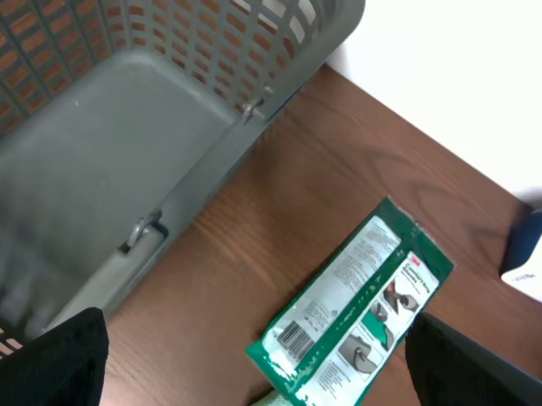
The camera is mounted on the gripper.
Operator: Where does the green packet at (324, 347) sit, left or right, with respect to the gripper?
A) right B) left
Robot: A
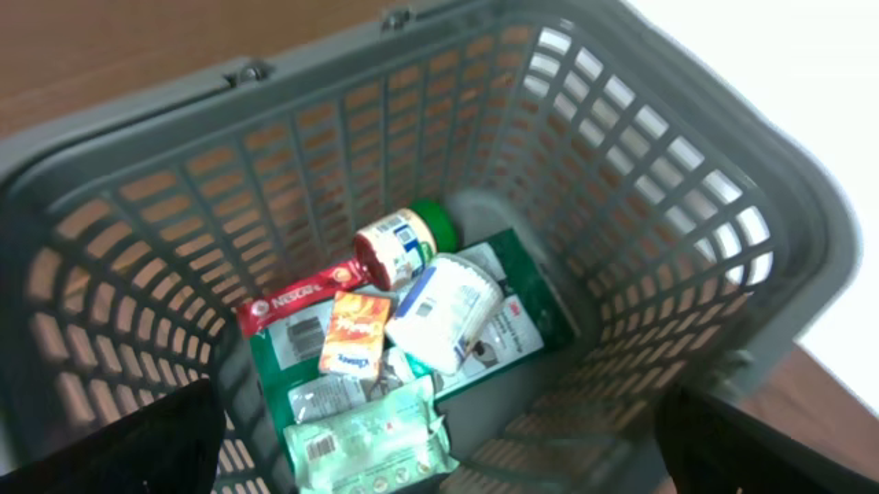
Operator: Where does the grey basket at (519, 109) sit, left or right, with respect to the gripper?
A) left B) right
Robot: B
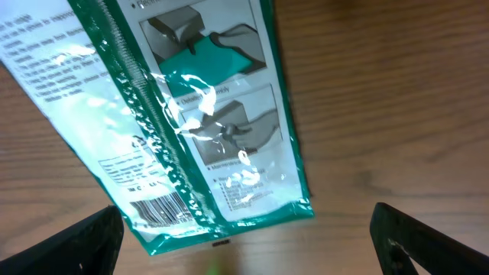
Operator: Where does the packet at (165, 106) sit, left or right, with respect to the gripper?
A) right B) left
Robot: B
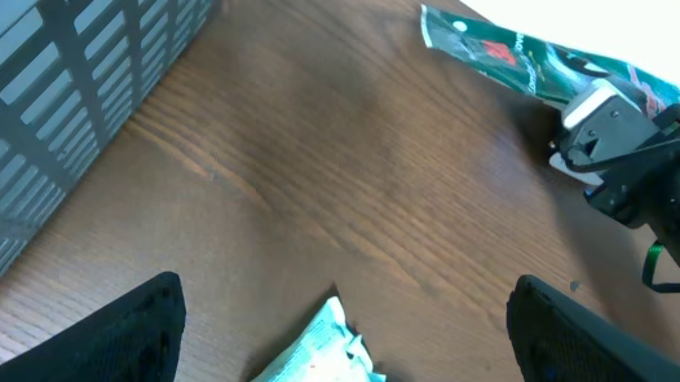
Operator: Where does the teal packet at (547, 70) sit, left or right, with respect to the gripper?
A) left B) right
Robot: B
